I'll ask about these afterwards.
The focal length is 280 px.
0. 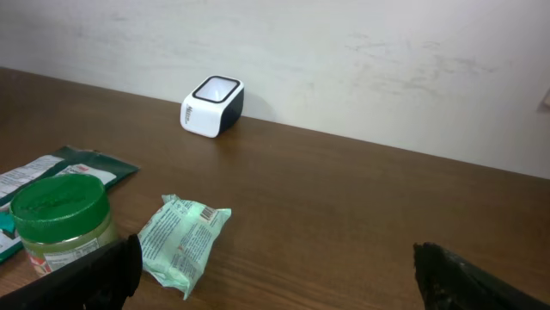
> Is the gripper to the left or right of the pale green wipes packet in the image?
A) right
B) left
A) right
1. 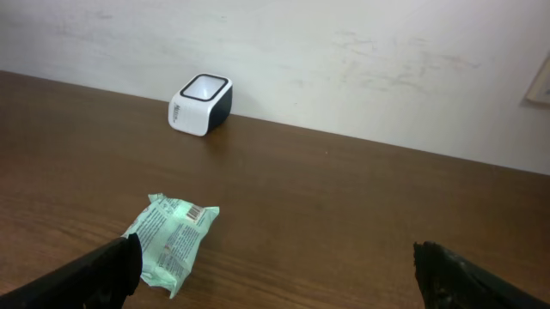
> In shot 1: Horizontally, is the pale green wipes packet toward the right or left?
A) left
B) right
A) left
